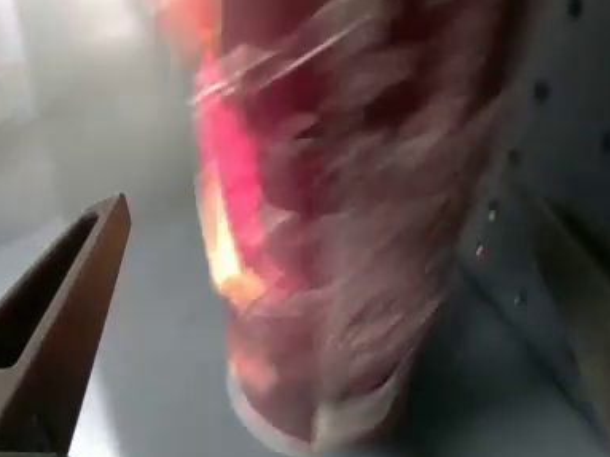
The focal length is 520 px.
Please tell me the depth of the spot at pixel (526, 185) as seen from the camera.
about 0.158 m
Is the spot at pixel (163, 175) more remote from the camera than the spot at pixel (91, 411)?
yes
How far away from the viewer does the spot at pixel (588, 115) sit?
about 0.131 m
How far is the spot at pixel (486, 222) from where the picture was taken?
about 0.181 m
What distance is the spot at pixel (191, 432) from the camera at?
about 0.196 m
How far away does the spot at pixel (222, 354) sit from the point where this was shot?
about 0.215 m
